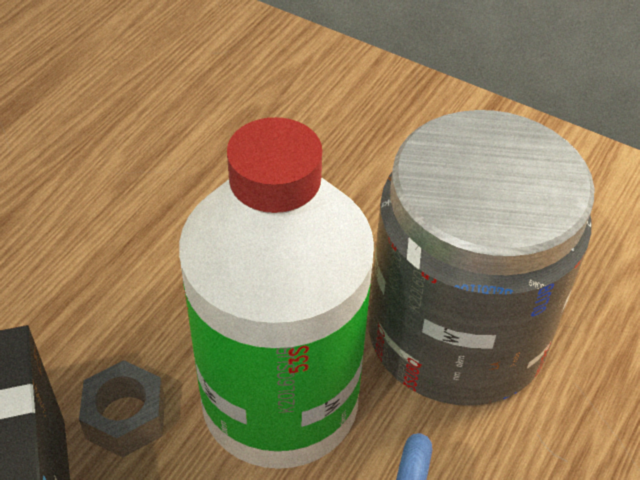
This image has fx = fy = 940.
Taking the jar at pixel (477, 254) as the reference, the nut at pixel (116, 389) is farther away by 3 inches.
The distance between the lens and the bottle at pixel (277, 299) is 12 inches.
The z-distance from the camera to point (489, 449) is 16 inches.
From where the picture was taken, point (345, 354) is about 13 inches away.
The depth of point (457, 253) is 13 inches.
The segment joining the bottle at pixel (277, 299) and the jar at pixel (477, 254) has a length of 3 inches.
